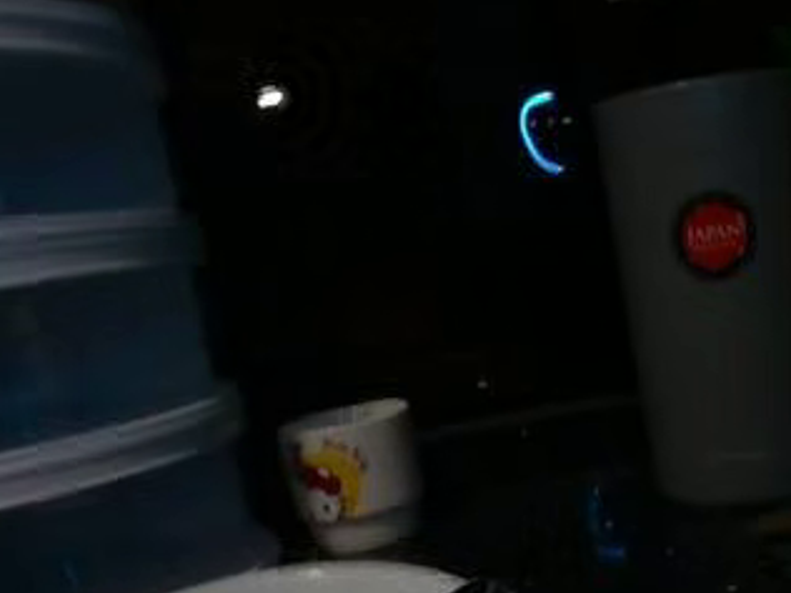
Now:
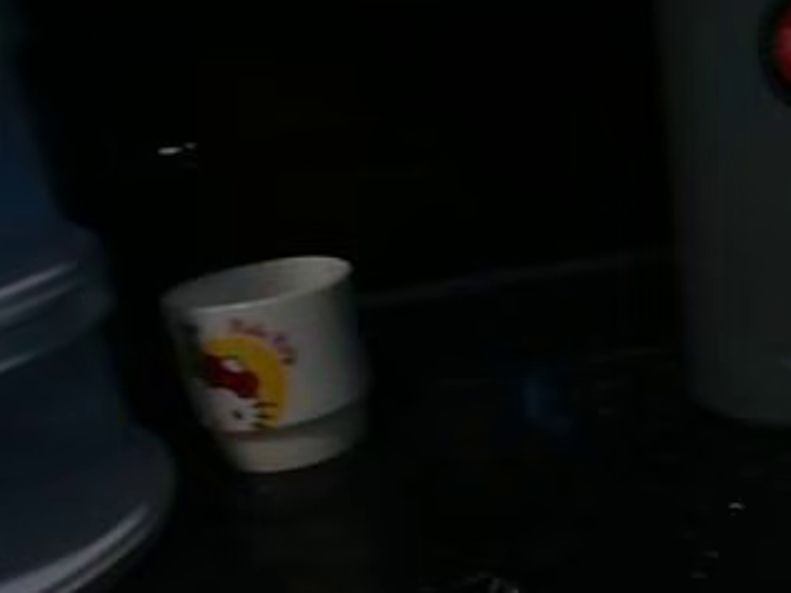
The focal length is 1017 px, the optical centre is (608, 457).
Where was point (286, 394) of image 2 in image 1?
[360, 492]
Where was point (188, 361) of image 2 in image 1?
[294, 471]
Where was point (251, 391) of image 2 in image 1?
[336, 490]
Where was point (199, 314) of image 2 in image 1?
[302, 436]
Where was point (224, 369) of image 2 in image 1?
[318, 475]
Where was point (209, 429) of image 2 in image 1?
[306, 522]
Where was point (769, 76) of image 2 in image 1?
[681, 259]
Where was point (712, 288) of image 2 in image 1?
[660, 408]
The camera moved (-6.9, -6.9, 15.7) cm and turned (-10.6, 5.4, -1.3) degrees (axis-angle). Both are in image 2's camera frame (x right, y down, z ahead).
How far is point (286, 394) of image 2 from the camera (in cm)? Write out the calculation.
Same point in image 1: (360, 492)
Lens distortion: small
Corrected for the turn = (360, 492) rotated by (10.6, -5.4, 1.3) degrees = (253, 294)
Disparity in y = 294 - 394 = -100 px
Pixels from centre = 294 - 457 = -163 px
Depth = (focal length * move down - pixels from centre * move ahead) / disparity = (1017 * (-6.9) - (-163) * 15.7) / (-100) = (-7017.3 - (-2559.1)) / (-100) = -4458.2 / (-100) = 44.6 cm
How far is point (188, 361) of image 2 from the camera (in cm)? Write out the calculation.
Same point in image 1: (294, 471)
Lens distortion: small
Corrected for the turn = (294, 471) rotated by (10.6, -5.4, 1.3) degrees = (181, 269)
Disparity in y = 269 - 361 = -92 px
Pixels from centre = 269 - 457 = -188 px
Depth = (focal length * move down - pixels from centre * move ahead) / disparity = (1017 * (-6.9) - (-188) * 15.7) / (-92) = (-7017.3 - (-2951.6)) / (-92) = -4065.7 / (-92) = 44.2 cm
